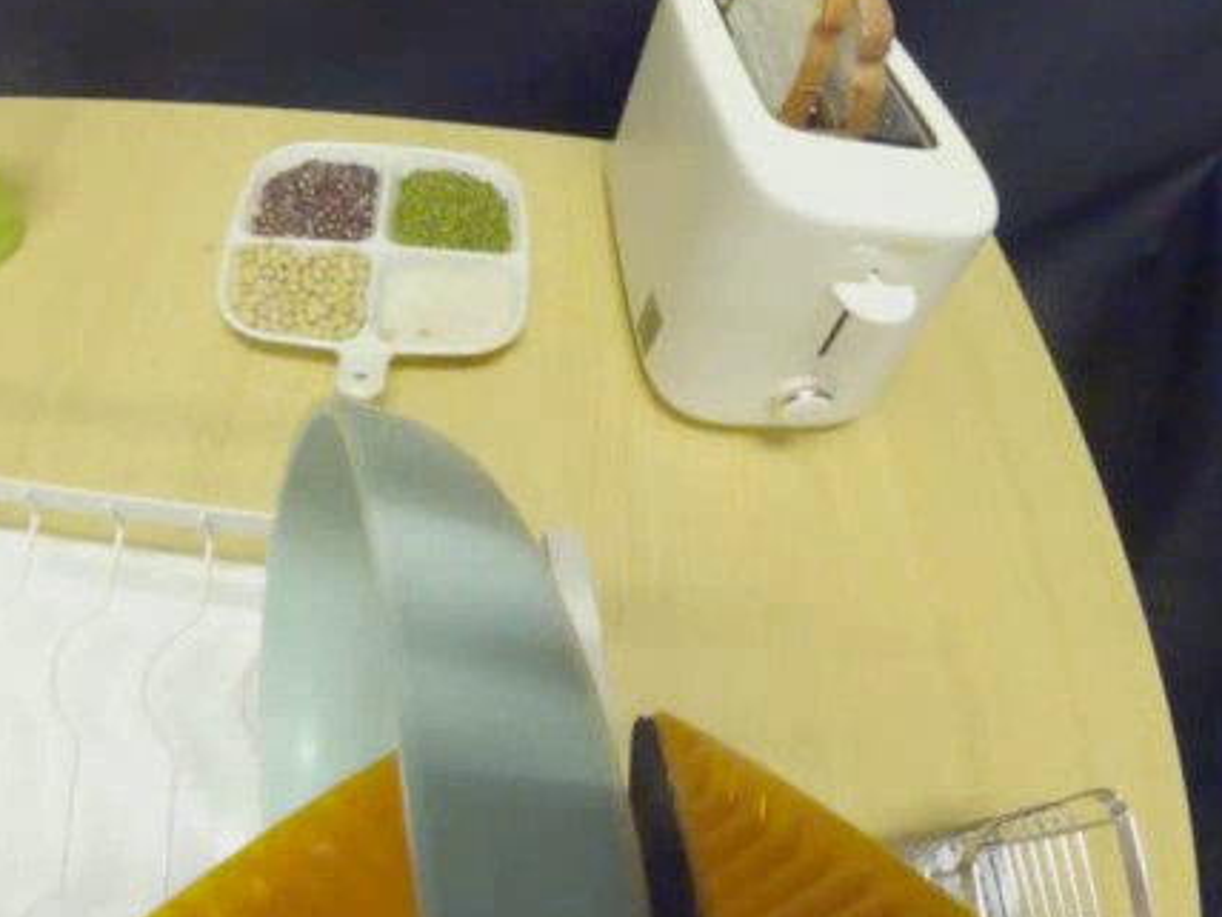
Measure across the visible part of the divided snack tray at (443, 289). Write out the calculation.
Actual size ≈ 16.3 cm
Edge pixels: (221, 260), (529, 282)
Size in the image = √((529 − 221)² + (282 − 260)²) = 309 px
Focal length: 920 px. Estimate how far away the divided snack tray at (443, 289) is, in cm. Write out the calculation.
Depth = focal length × actual size / size in the image = 920 × 16.3 / 309 = 48.5 cm
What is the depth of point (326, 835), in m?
0.10
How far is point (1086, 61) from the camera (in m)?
0.65
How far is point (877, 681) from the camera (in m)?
0.38
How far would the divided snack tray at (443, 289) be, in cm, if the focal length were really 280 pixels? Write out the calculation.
Depth = focal length × actual size / size in the image = 280 × 16.3 / 309 = 14.8 cm
